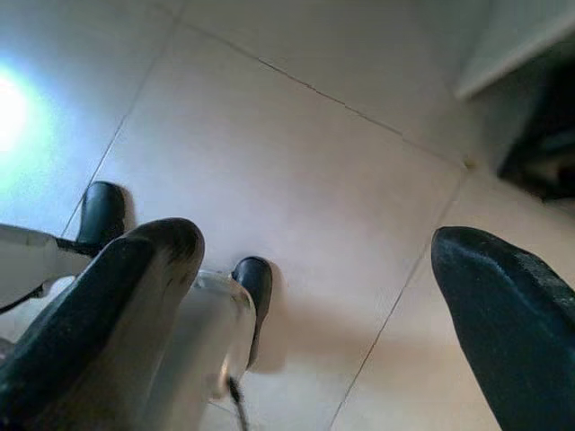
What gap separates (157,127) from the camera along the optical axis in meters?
0.607

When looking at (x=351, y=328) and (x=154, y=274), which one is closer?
(x=154, y=274)

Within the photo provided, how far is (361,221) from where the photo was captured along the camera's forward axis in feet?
1.962

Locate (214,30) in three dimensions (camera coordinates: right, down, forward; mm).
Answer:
(-120, -295, 594)

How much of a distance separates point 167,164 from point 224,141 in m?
0.104

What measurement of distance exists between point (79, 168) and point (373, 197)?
0.499 m

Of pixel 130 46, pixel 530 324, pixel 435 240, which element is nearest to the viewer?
pixel 530 324

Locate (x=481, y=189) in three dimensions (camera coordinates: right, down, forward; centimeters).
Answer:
(31.6, -3.4, 59.1)

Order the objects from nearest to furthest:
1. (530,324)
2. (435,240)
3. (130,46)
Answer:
1. (530,324)
2. (435,240)
3. (130,46)

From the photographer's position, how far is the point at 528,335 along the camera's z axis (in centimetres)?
6.5

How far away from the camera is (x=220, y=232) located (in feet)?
2.010

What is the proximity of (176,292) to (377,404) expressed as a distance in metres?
0.632

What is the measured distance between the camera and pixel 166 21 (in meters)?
0.596

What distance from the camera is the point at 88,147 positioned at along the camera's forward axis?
61.6 centimetres

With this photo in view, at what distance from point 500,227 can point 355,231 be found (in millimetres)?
237

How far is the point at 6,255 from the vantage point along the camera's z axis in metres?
0.368

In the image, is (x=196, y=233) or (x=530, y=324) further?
(x=196, y=233)

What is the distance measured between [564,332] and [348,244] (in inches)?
21.57

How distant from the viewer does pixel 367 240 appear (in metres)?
0.600

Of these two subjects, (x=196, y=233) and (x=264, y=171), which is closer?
(x=196, y=233)

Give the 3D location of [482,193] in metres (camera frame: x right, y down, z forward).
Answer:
(0.317, -0.028, 0.591)

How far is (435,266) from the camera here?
0.329 ft

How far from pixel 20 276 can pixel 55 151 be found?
31.1 centimetres
